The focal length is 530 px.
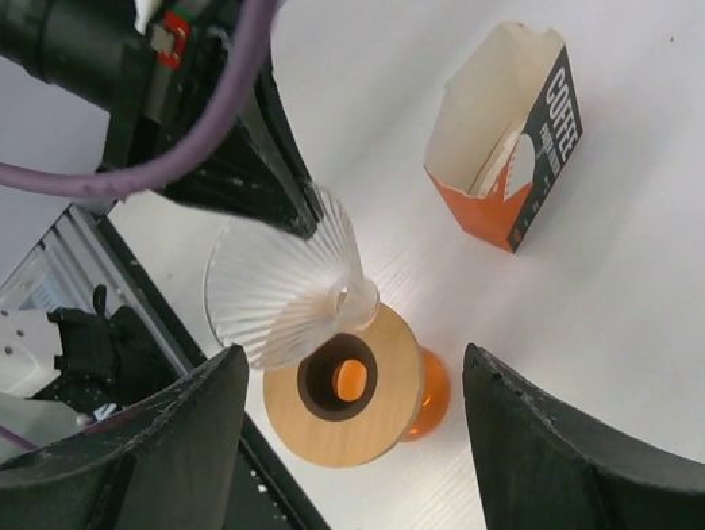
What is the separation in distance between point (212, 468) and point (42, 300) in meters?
0.736

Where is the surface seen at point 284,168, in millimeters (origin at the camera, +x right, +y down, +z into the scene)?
(-32, -46, 254)

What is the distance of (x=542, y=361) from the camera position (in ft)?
1.436

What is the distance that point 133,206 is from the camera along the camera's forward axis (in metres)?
0.713

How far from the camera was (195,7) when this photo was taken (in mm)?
187

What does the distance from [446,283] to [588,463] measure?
428mm

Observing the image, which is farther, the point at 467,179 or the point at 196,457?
the point at 467,179

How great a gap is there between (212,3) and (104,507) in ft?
0.582

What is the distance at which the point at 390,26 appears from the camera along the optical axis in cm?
61.3

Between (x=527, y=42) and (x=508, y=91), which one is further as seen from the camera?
(x=508, y=91)

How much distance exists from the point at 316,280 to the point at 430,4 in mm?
433

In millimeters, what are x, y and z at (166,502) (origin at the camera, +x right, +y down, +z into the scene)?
(-30, 38, 84)

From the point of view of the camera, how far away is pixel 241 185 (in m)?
0.259

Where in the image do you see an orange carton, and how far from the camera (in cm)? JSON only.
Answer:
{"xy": [511, 146], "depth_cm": 38.5}

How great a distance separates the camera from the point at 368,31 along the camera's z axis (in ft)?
2.054

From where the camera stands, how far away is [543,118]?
39.6 cm

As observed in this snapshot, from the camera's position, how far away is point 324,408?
14.16 inches

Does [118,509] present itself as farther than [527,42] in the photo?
No
